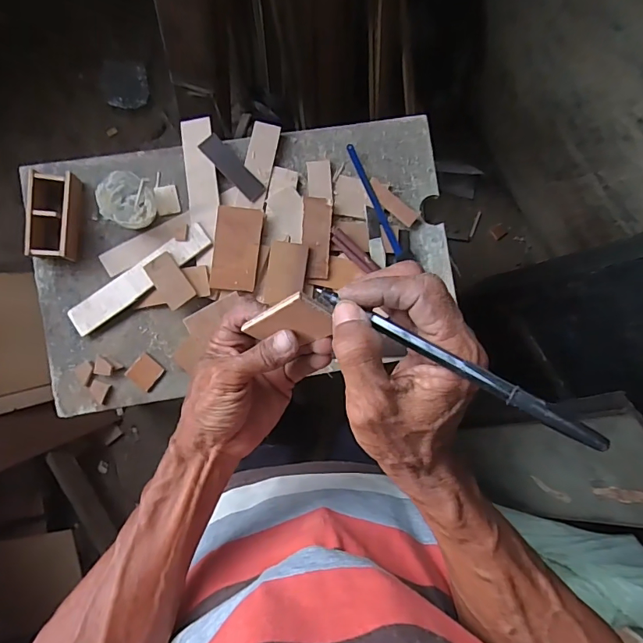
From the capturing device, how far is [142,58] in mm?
1123

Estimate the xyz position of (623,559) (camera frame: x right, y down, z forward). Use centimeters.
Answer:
(58.0, 45.7, 86.2)

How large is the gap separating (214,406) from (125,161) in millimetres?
467

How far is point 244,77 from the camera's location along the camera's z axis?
115.7cm

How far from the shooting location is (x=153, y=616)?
29.4cm

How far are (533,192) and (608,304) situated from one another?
0.53 meters

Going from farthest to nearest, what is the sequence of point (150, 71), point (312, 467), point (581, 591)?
point (150, 71) > point (581, 591) > point (312, 467)

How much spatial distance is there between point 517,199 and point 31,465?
135.8 centimetres

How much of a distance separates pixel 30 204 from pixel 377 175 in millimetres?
461

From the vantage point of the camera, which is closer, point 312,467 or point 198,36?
point 312,467

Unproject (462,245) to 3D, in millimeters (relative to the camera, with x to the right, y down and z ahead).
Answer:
(387, -209, 1232)

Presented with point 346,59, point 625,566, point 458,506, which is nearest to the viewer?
point 458,506

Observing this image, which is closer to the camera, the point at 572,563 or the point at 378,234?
the point at 378,234

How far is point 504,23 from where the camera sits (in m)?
0.89

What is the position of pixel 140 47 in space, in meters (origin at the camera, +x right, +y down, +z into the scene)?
(-0.454, -0.684, 1.121)

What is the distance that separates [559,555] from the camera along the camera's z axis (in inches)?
30.43

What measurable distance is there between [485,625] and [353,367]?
0.19 metres

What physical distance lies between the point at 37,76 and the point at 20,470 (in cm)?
99.4

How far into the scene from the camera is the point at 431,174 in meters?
0.65

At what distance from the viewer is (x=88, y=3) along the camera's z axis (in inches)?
45.07

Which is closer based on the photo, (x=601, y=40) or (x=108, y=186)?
(x=108, y=186)

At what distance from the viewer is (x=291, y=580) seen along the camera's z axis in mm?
276

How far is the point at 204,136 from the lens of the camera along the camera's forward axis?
0.61 m
